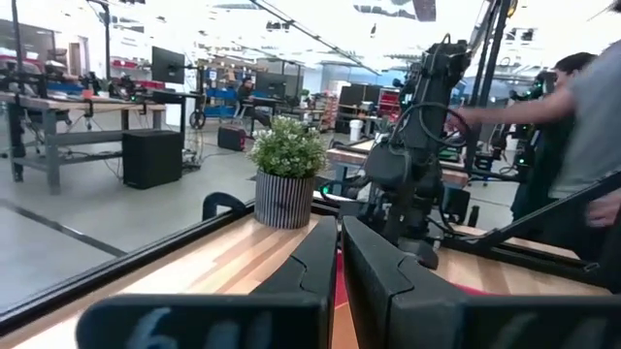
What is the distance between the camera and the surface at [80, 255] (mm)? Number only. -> 2147
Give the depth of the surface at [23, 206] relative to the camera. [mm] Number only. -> 2751
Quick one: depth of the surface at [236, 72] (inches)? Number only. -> 210.6
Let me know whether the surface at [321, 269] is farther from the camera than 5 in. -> no
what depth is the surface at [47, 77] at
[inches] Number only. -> 124.4
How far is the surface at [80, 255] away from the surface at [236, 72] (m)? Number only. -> 3.974
